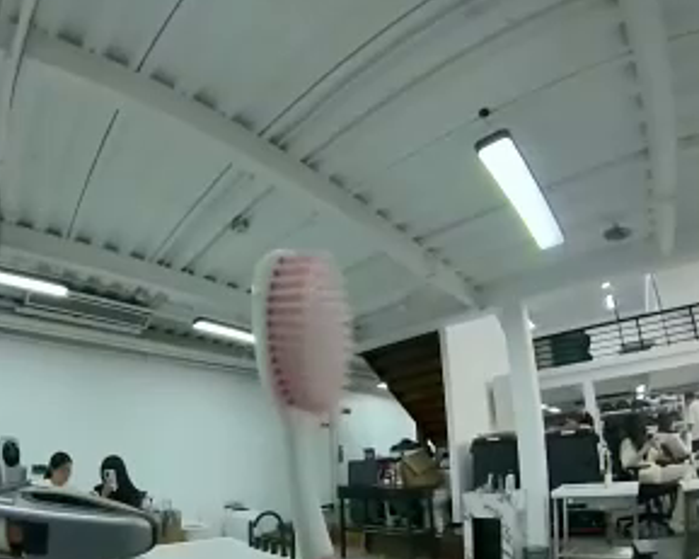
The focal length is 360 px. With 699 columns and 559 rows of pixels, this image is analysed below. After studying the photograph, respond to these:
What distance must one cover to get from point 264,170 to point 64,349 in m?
3.58

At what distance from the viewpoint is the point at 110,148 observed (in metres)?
2.05

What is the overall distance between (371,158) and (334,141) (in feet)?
0.86

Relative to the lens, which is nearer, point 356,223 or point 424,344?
point 356,223

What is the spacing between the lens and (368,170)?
248.0 cm

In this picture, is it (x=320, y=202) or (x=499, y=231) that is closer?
(x=320, y=202)

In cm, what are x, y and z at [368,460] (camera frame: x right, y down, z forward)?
(26.9, 225.9, 422.6)

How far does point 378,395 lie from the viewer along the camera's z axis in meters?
5.51

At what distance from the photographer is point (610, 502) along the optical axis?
230.5 centimetres

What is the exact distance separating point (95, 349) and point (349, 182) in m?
3.72

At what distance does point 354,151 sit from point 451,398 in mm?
2898

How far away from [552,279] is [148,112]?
3.57 m

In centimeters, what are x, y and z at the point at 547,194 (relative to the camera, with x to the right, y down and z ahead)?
(144.8, -68.6, 267.1)

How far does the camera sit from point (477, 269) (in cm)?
365.9

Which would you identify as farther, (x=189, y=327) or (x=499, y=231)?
(x=189, y=327)

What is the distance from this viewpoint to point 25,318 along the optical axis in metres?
3.21

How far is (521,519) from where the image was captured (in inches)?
104.36

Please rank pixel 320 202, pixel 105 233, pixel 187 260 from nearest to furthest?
pixel 320 202
pixel 105 233
pixel 187 260

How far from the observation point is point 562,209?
9.168 ft

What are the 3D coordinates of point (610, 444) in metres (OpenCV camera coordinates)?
(2.659, 1.447, 2.990)

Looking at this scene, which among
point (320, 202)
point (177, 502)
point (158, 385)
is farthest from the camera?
point (158, 385)

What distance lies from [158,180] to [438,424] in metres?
4.62

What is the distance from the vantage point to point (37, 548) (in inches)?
4.25
